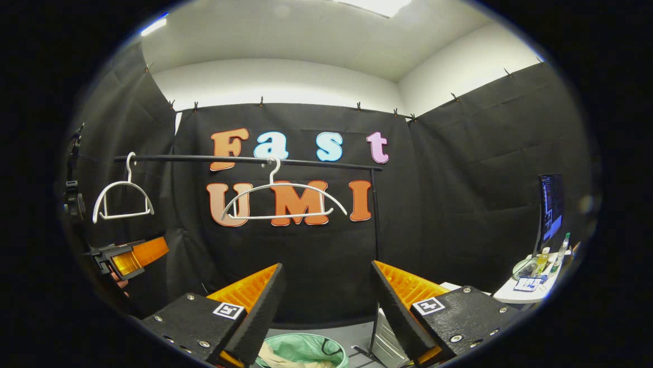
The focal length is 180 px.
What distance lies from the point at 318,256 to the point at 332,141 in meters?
0.959

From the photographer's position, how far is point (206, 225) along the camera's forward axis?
3.317ft

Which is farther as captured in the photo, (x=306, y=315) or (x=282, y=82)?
(x=282, y=82)

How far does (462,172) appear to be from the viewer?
3.632 feet

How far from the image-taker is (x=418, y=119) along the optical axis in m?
1.465

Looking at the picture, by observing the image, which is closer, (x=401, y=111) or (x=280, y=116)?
(x=280, y=116)

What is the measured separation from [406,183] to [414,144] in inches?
17.98

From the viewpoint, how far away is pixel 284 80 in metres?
1.595

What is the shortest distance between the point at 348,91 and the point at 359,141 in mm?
979

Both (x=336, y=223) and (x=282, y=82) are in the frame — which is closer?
(x=336, y=223)

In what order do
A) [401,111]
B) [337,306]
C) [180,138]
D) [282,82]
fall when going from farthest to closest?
[401,111] > [282,82] > [337,306] > [180,138]

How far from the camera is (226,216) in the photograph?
105.2cm

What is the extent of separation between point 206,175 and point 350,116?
1.204 meters

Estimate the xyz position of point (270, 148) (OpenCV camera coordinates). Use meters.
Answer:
(-0.393, -0.279, 1.182)

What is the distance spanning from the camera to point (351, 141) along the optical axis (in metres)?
1.329

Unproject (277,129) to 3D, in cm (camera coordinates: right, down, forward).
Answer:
(-35.5, -45.1, 120.9)

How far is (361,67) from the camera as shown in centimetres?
184.7

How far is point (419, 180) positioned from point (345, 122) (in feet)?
2.914

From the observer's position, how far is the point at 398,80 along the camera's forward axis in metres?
2.033

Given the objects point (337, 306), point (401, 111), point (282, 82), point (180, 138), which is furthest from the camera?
point (401, 111)

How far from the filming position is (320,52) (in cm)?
154.4

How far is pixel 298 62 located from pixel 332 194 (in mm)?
1809

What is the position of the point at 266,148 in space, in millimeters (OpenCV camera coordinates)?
(-416, -283, 1176)
